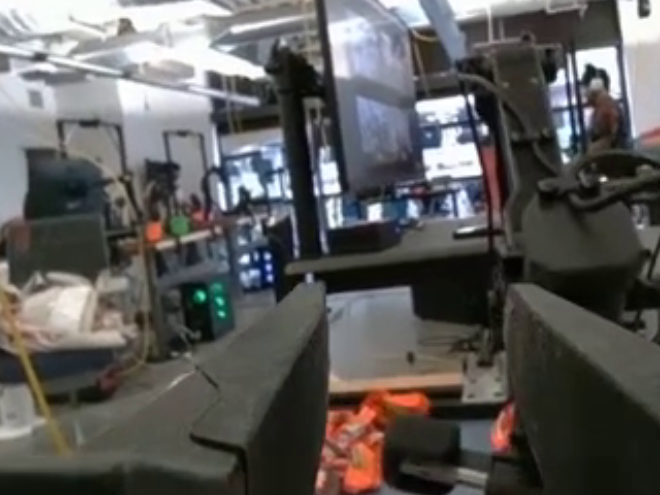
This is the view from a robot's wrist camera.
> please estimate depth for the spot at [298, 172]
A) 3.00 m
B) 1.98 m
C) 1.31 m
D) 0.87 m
C)
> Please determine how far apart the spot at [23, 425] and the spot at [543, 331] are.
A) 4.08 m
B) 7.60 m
A)
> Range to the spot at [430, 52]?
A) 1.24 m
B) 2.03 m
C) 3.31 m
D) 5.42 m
D)
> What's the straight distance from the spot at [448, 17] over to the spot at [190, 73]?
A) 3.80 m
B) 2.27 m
B)
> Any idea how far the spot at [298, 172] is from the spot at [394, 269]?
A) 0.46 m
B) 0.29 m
B)
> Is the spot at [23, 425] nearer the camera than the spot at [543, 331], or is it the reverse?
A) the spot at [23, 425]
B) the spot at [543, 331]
B)
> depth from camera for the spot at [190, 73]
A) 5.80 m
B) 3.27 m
A)
